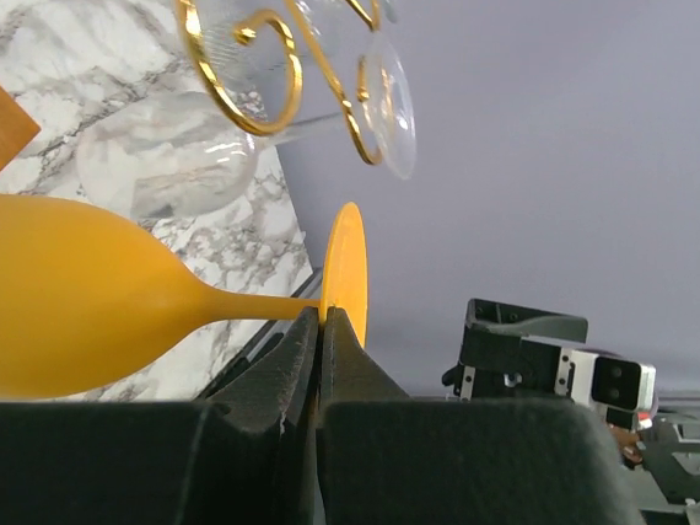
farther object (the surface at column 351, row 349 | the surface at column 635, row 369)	the surface at column 635, row 369
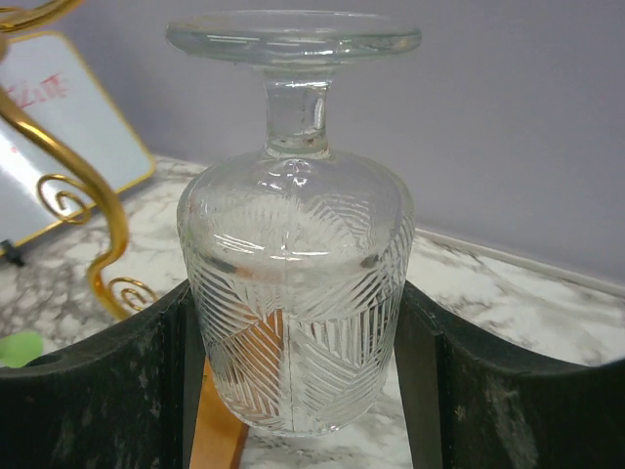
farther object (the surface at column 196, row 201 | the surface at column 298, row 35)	the surface at column 196, row 201
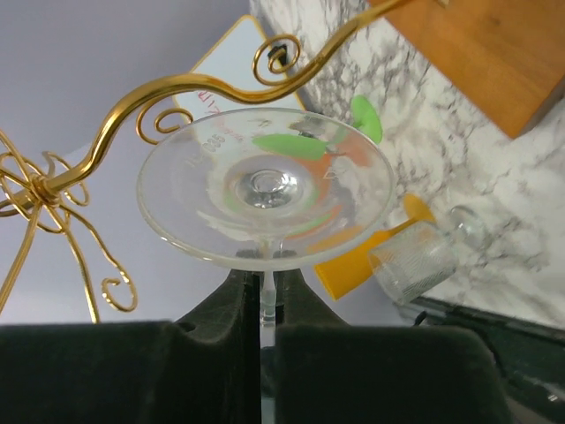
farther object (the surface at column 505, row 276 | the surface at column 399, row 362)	the surface at column 505, row 276
